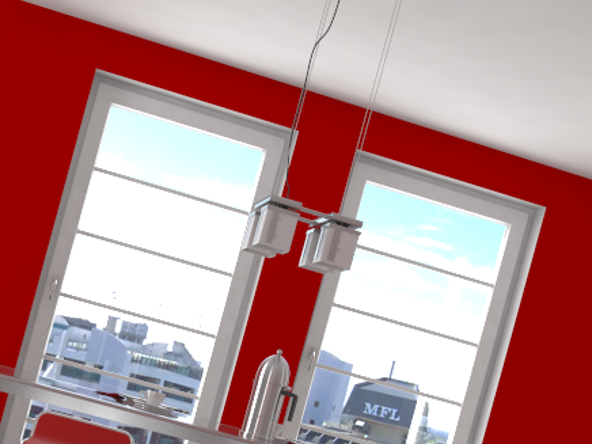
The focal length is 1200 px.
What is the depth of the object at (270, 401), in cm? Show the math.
Edges: (281, 349), (257, 440)
Actual size ≈ 29.8 cm
Apparent size = √((281 − 257)² + (440 − 349)²) = 94 px
Depth = focal length × actual size / apparent size = 1200 × 29.8 / 94 = 380.4 cm
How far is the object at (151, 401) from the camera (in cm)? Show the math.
Edges: (119, 399), (176, 408)
Actual size ≈ 19.2 cm
Apparent size = √((176 − 119)² + (408 − 399)²) = 58 px
Depth = focal length × actual size / apparent size = 1200 × 19.2 / 58 = 397.2 cm
